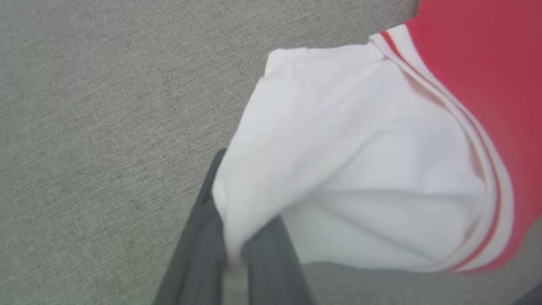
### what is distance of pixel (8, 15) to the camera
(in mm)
226

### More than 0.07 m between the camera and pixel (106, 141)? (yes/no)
Yes

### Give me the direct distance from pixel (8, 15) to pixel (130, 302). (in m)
0.26

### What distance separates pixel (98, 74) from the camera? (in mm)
188

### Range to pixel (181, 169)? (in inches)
6

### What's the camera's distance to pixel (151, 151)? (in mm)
167

